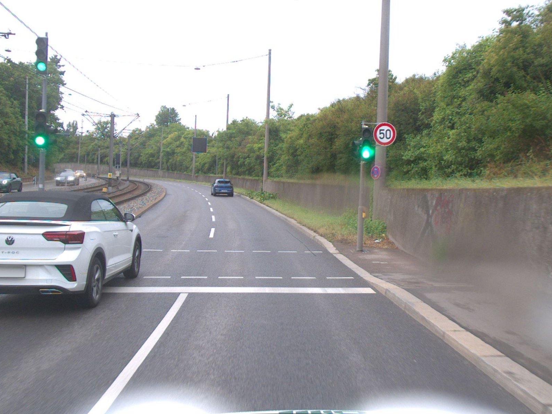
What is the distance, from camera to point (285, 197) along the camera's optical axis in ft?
118

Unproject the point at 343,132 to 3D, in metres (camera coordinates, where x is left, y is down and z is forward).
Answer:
(-2.90, -3.06, 23.96)

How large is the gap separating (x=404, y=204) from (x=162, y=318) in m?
9.62

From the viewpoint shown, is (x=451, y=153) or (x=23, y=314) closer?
(x=23, y=314)

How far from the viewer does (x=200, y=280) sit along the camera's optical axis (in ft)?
32.7

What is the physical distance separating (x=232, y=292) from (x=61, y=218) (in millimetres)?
2976

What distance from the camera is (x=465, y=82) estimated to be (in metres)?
16.3

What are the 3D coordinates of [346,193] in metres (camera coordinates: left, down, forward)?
(-2.86, -0.52, 22.41)

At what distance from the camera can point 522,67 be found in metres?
13.5

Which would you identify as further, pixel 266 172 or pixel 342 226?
pixel 266 172

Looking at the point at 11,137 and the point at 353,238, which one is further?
the point at 11,137

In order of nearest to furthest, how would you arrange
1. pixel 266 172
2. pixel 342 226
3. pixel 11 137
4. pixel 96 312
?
pixel 96 312
pixel 342 226
pixel 266 172
pixel 11 137

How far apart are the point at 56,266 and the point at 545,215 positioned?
6.66 m

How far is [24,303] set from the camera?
6.25 metres

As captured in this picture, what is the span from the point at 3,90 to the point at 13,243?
7441 cm

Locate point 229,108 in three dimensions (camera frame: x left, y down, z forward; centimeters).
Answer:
(634, -1276, 7570)

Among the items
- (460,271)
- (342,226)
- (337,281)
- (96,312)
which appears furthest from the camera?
(342,226)

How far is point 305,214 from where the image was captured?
24.7 metres

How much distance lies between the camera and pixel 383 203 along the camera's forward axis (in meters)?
17.5

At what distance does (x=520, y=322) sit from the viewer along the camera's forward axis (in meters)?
6.43

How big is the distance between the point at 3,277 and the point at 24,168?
71926 mm

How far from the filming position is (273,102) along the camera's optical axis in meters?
49.1

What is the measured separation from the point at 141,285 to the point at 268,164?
3790 centimetres
